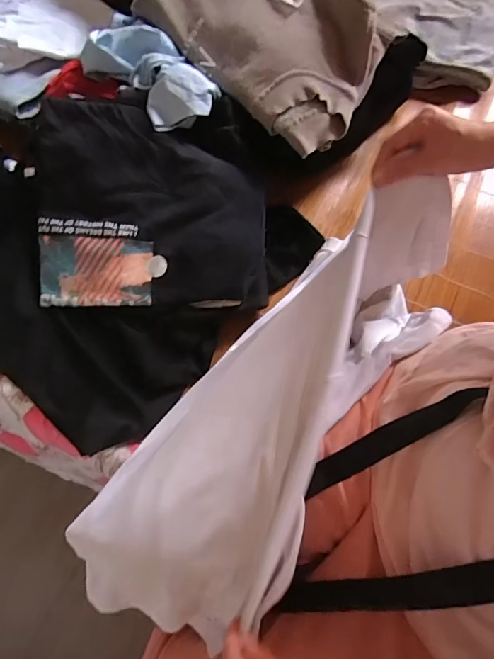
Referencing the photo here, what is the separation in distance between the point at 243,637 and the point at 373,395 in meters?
0.23

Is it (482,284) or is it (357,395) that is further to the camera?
(482,284)

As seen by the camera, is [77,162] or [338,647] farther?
[77,162]

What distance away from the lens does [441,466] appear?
0.34 metres

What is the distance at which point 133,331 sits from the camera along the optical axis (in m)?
0.51

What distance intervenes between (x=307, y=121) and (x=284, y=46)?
0.11 m

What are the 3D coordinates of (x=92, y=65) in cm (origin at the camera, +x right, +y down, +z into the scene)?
(-21.5, -36.6, 57.2)

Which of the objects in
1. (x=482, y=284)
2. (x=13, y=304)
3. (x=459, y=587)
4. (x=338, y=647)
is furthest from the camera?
(x=482, y=284)

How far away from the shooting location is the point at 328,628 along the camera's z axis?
1.169ft

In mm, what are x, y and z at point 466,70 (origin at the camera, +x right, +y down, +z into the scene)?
(375, -442, 703)

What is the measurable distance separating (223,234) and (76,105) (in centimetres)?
24.7

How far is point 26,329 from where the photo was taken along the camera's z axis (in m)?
0.51

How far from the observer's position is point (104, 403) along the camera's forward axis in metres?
0.49

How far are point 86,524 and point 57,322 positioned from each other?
0.24m

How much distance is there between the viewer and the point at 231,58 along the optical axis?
1.810 ft

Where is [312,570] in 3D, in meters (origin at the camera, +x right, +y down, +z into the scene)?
(0.065, 0.238, 0.408)

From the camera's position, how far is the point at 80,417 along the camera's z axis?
0.48 m

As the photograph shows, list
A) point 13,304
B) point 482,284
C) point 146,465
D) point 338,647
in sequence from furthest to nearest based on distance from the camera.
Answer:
point 482,284, point 13,304, point 146,465, point 338,647

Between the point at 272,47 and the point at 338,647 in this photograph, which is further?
the point at 272,47

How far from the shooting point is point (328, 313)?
40.5 cm

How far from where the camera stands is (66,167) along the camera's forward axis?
51.0 centimetres

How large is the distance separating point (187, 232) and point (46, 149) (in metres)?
0.20

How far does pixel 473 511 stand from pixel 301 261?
14.42 inches
